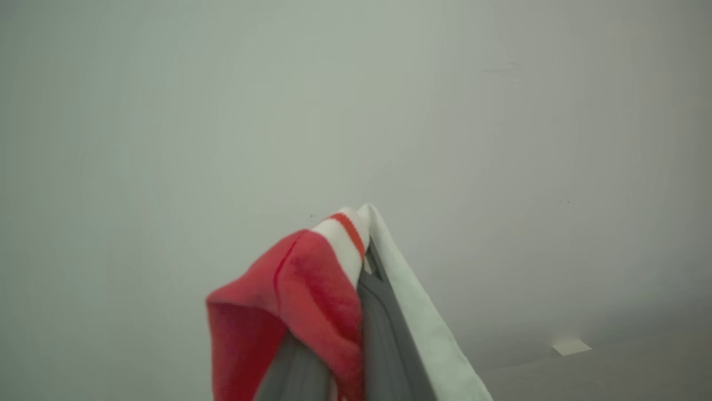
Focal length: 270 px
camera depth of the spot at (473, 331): 0.609 meters
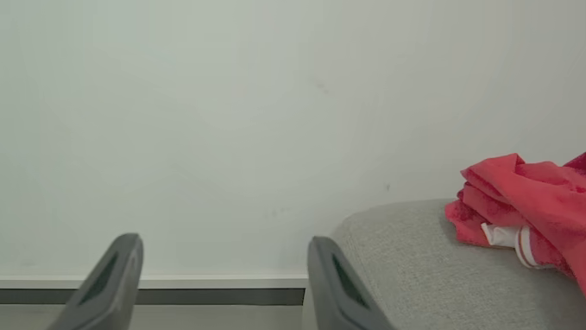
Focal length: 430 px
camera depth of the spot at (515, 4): 0.683 meters
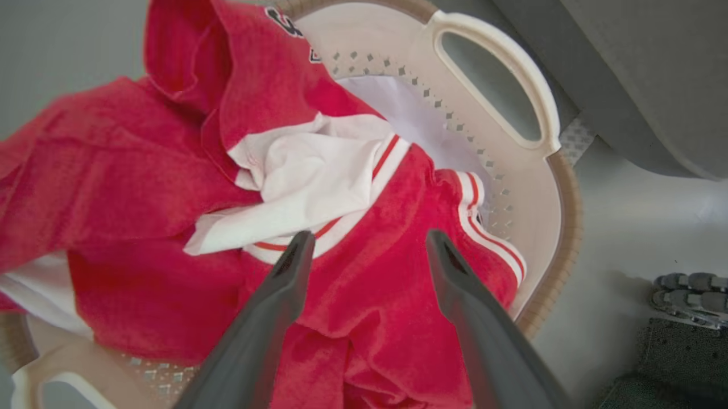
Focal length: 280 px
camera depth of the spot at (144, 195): 0.132 meters
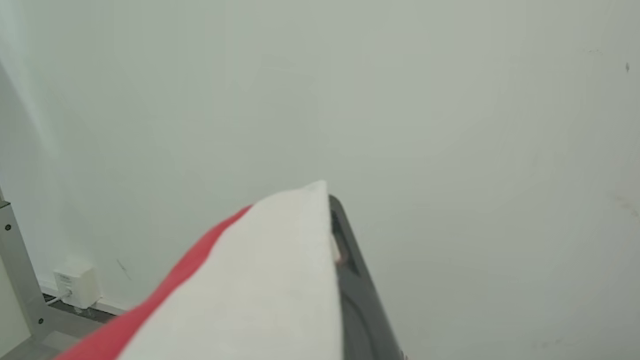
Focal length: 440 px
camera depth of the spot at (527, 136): 0.530 meters
